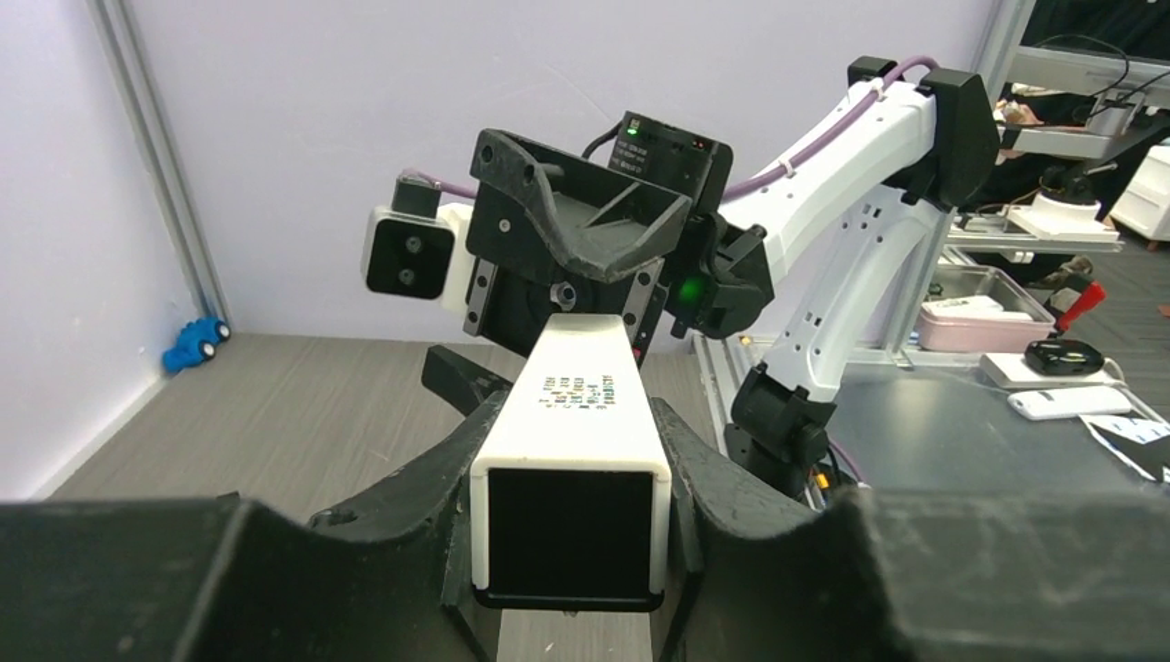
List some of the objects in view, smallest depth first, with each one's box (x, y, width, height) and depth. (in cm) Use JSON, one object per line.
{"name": "white handheld device", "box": [1007, 386, 124, 35], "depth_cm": 76.0}
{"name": "blue toy", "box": [163, 317, 67, 57], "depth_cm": 80.9}
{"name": "red plastic object", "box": [1057, 281, 50, 51], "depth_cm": 85.8}
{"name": "pink plastic bin", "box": [916, 265, 139, 88], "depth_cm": 88.0}

